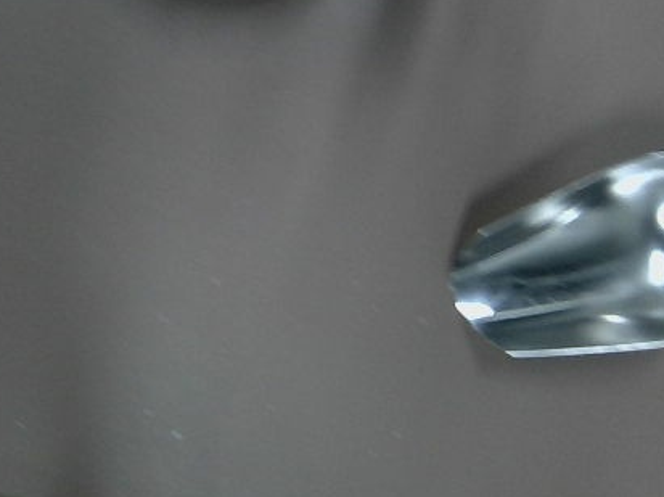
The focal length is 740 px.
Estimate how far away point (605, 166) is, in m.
0.405
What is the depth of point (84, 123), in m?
0.376
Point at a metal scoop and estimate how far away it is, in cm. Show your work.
Position in the image: (627, 261)
Opposite edges: (594, 173), (607, 351)
Span in the image = √((607 − 594)² + (351 − 173)²) = 178 px
True span ≈ 9.2 cm
Depth = focal length × true span / span in the image = 740 × 9.2 / 178 = 38.2 cm
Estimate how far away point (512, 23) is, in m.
0.397
